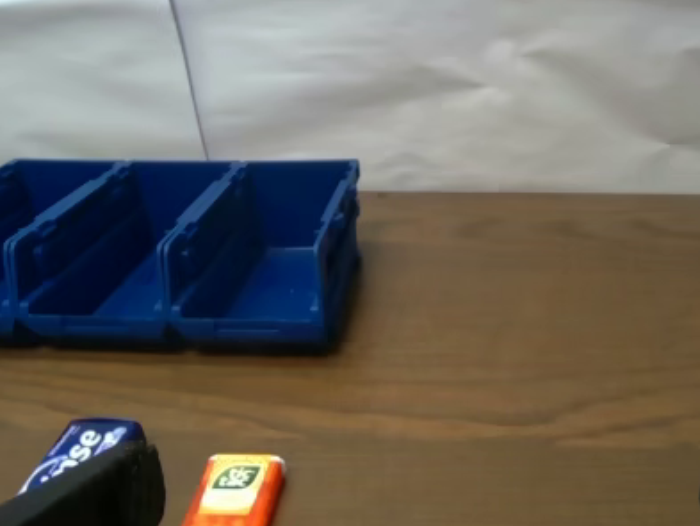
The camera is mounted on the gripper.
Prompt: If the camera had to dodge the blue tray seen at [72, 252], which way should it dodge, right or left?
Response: right

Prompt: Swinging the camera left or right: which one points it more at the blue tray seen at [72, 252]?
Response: left

